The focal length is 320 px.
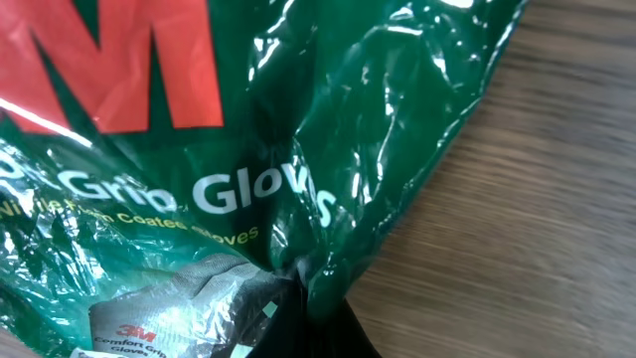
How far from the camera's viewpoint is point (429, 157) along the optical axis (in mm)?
62

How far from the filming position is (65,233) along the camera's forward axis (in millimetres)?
81

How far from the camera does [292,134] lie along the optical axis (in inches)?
2.61

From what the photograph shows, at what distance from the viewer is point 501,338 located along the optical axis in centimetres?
9.2

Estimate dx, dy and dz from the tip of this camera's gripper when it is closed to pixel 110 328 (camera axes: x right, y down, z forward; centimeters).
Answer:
(-6.4, 1.3, 0.6)

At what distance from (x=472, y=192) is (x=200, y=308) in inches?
3.10

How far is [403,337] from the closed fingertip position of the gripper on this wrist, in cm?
3.4

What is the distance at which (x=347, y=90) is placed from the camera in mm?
60

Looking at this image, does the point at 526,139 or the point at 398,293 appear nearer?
the point at 526,139

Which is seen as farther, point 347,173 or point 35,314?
point 35,314

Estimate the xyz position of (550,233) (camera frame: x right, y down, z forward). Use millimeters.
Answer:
(53, 12, 71)

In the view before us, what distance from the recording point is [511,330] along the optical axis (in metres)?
0.09

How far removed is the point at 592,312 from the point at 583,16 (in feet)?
0.23

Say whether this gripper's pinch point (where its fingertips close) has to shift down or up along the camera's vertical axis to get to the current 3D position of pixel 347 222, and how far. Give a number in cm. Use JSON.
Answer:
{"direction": "up", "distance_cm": 2.5}

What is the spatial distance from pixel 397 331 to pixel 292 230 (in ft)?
0.18

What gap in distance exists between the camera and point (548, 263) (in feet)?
0.25

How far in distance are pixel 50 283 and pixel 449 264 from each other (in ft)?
0.36

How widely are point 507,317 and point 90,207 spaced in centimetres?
11.0

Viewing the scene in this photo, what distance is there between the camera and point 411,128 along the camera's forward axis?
6.0 cm

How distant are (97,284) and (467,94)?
104 mm

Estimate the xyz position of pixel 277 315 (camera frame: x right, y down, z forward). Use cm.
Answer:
(-0.8, 3.0, 7.1)

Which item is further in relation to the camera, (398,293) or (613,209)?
(398,293)

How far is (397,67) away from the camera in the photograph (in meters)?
0.06

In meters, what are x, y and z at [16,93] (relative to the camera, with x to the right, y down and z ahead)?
(-0.054, -0.015, 0.058)

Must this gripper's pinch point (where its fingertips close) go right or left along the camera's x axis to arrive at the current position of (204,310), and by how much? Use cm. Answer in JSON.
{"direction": "left", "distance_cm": 3.2}
